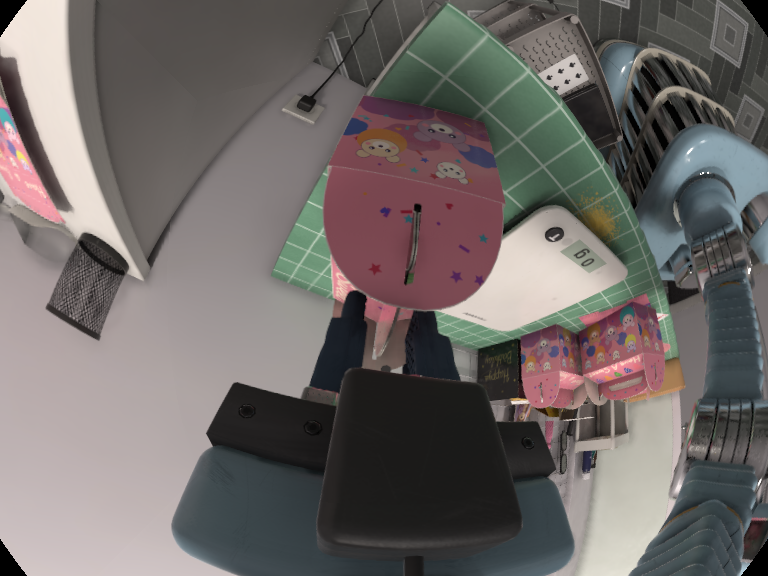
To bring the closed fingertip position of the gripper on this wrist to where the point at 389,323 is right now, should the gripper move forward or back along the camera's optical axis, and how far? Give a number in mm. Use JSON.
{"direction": "back", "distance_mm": 31}

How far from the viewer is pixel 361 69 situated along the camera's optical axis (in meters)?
0.665

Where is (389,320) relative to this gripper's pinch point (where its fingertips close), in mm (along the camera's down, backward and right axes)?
(-1, 28, 1)

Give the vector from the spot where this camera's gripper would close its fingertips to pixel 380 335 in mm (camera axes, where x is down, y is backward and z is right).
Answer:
(12, -10, -4)

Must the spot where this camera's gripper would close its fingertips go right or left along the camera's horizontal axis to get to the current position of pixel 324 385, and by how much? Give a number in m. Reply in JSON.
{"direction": "left", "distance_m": 0.021}

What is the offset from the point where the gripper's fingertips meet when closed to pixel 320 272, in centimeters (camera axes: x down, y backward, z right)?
(-3.7, -19.3, -8.4)

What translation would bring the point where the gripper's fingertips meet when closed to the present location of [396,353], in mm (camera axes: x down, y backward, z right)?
(32, -43, 8)

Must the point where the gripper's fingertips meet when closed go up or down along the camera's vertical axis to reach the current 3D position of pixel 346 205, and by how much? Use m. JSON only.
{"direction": "up", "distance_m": 0.048}

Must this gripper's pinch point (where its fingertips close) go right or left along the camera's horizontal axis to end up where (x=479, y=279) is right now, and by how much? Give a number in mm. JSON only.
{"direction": "right", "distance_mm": 33}

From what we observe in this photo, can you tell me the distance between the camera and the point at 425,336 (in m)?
0.123

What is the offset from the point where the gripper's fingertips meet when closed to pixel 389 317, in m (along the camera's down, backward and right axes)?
(-0.003, 0.026, 0.001)

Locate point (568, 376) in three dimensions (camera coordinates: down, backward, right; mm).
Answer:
(148, -376, 310)

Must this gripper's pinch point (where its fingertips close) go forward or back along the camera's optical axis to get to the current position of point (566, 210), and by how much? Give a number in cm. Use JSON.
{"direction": "forward", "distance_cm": 2.1}

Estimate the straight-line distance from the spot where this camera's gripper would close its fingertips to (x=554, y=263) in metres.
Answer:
0.187

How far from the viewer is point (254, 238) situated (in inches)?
15.09

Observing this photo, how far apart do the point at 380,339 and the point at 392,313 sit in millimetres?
45

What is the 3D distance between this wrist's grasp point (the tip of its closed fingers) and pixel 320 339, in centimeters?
25.6

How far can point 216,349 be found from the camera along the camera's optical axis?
30.4cm
